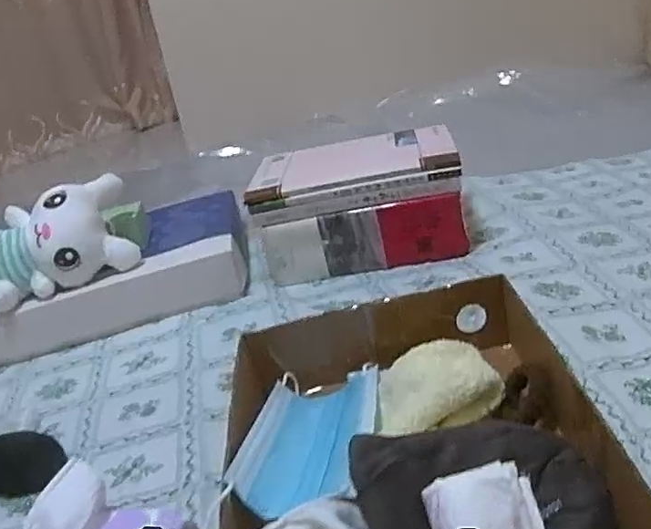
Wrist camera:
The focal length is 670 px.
[INFO] depth at the point at 550,76: 160.4 centimeters
[INFO] distance camera to the point at 31,134: 220.0 centimeters
[INFO] depth order the point at 493,146 vs the point at 604,356 - farther: the point at 493,146
[INFO] the point at 77,472 range from camera: 36.0 centimeters
[INFO] distance between the point at 493,146 and the point at 31,134: 170.4 centimeters
[INFO] depth order the point at 176,140 vs the point at 67,209 - farther: the point at 176,140
